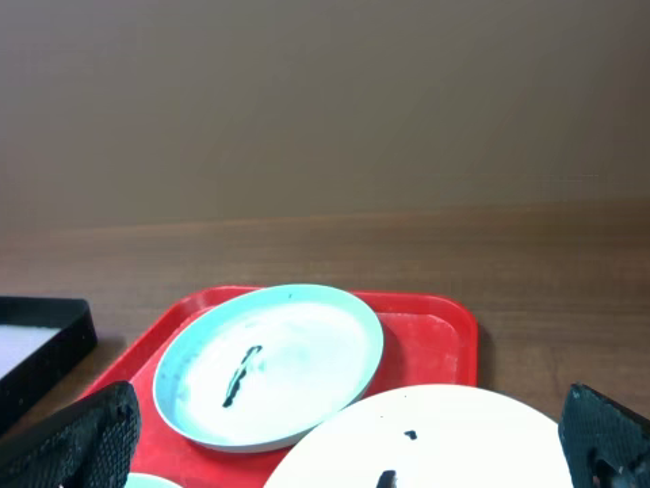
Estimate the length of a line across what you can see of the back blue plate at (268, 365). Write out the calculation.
Physical span ~ 18.6 cm
Edge pixels: (175, 430), (360, 300)
Span in pixels = sqrt((360 - 175)**2 + (430 - 300)**2) = 226 px
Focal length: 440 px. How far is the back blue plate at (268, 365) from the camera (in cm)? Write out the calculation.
Depth = focal length * physical span / span in pixels = 440 * 18.6 / 226 = 36.2 cm
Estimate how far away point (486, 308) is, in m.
0.407
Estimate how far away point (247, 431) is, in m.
0.316
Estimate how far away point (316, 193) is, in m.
0.633
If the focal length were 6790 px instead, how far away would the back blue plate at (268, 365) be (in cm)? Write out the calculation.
Depth = focal length * physical span / span in pixels = 6790 * 18.6 / 226 = 558.8 cm
